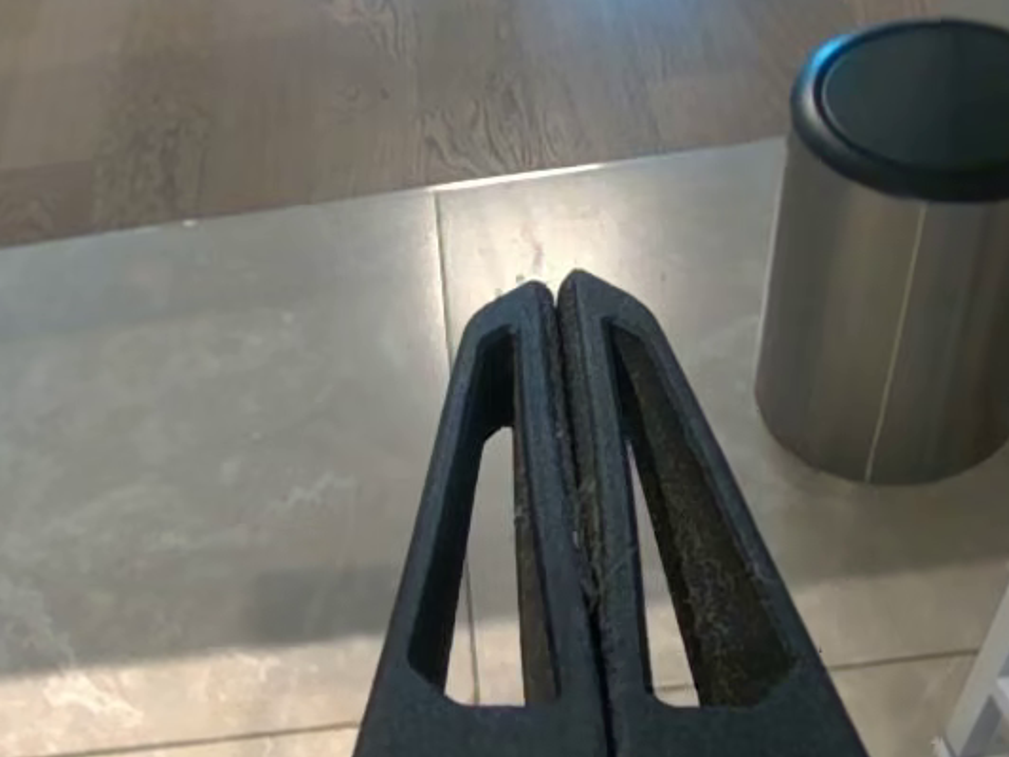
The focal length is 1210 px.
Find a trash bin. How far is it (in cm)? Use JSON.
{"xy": [939, 143], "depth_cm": 80.5}
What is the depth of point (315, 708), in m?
0.919
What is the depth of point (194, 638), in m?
0.972
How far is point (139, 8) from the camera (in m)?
1.584
